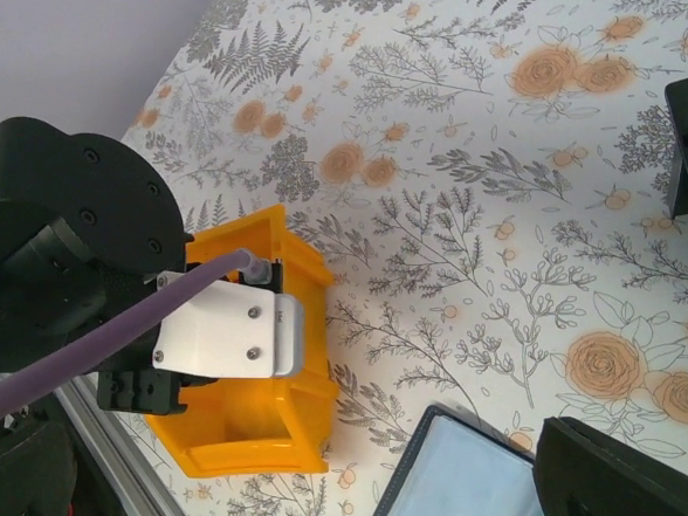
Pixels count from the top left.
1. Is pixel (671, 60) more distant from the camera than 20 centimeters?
Yes.
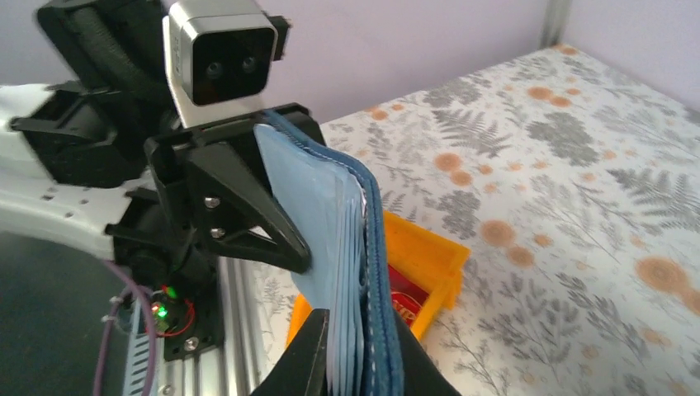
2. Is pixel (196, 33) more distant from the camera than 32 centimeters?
No.
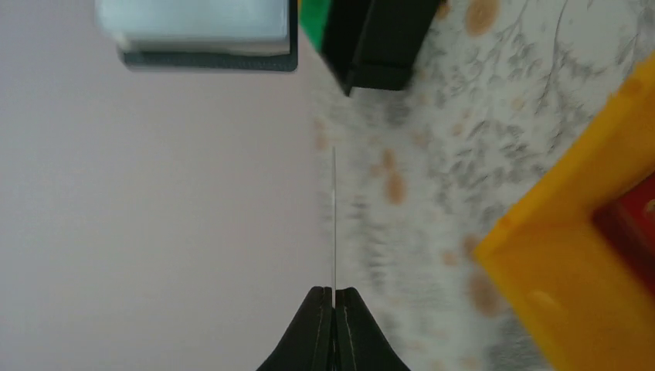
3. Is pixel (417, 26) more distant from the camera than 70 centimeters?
No.
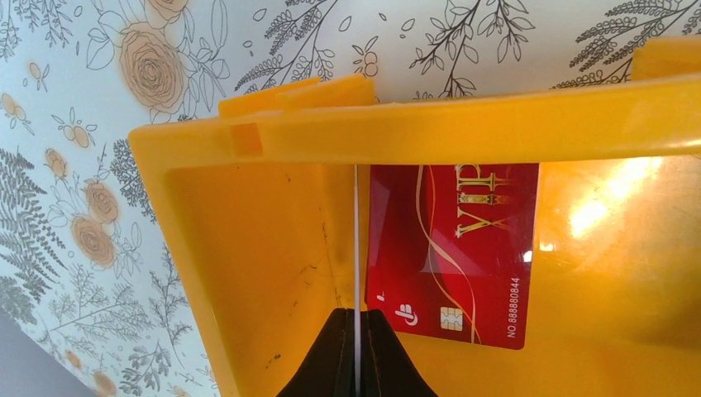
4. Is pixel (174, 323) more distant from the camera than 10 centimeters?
Yes.
